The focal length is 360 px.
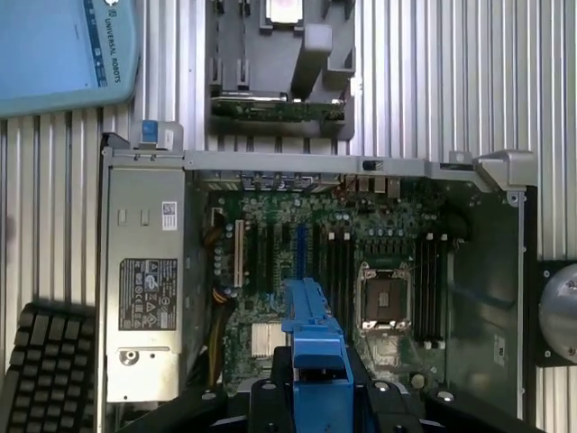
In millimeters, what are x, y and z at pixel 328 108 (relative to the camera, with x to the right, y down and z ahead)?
(49, -135, 428)

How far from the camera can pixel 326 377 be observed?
123 mm

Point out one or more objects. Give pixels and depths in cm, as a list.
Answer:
- black keyboard (49,369): 43.0 cm
- motherboard (361,262): 48.1 cm

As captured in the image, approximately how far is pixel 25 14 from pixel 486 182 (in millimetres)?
578

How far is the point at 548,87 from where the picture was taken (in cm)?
53.8

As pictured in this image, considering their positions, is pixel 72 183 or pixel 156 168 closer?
pixel 156 168

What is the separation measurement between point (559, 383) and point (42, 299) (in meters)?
0.747

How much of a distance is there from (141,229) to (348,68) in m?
0.340

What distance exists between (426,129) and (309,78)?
20.2 centimetres

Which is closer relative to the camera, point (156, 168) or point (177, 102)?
point (156, 168)

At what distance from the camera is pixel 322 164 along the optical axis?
1.070ft

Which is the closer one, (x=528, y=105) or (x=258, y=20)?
(x=258, y=20)

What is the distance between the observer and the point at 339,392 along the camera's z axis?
0.378 ft

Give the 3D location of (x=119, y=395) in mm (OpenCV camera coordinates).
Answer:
(-149, 154, 310)

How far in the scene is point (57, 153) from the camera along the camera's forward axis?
1.520 ft

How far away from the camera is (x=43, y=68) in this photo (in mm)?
440

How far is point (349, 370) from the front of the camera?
4.87 inches

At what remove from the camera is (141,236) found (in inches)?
12.32
